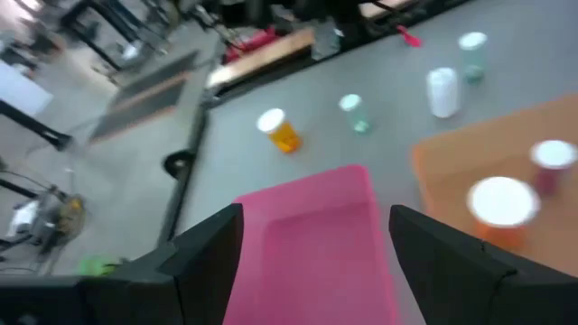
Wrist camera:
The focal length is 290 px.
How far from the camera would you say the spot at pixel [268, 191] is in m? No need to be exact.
0.38 meters

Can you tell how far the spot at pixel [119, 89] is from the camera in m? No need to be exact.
3.77 meters

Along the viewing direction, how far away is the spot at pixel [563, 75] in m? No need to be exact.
0.34 meters

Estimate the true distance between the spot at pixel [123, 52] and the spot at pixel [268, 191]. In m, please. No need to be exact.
4.64 meters

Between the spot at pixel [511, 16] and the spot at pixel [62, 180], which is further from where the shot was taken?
the spot at pixel [62, 180]

